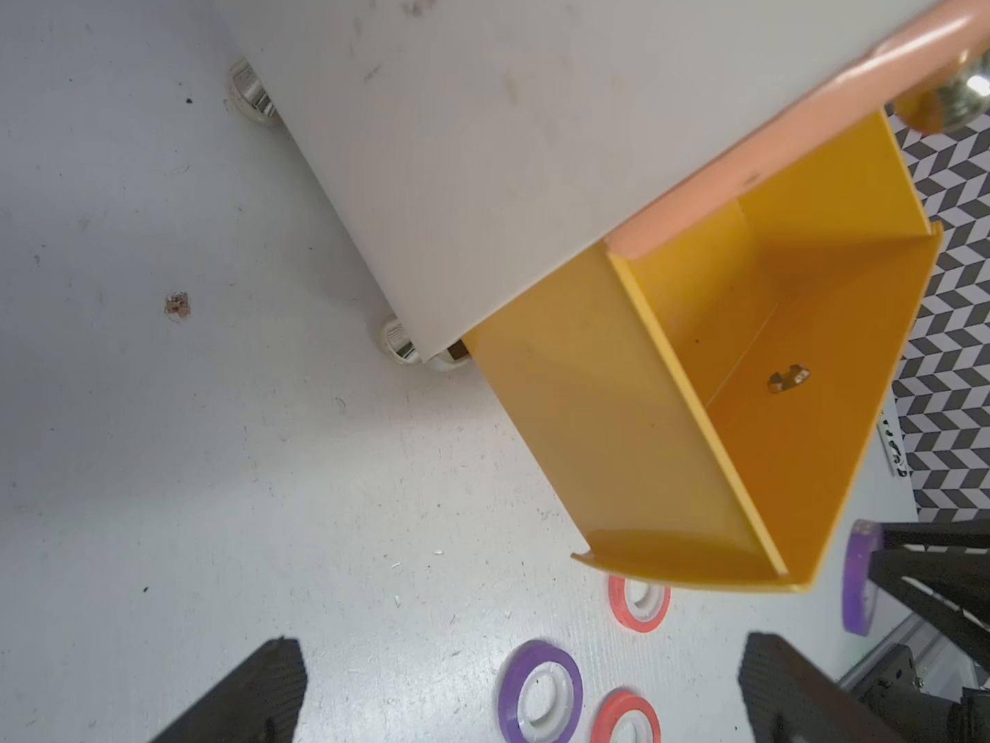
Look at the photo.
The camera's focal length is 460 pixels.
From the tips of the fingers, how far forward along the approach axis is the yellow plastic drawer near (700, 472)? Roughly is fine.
0.03 meters.
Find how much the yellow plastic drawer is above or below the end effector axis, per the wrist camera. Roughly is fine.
0.02 meters up.
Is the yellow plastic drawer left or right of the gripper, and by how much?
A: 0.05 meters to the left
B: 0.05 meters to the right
B: 0.05 meters to the right
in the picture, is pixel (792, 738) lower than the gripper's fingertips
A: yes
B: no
A: yes
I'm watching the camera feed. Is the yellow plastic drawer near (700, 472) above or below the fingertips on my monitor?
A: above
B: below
A: above
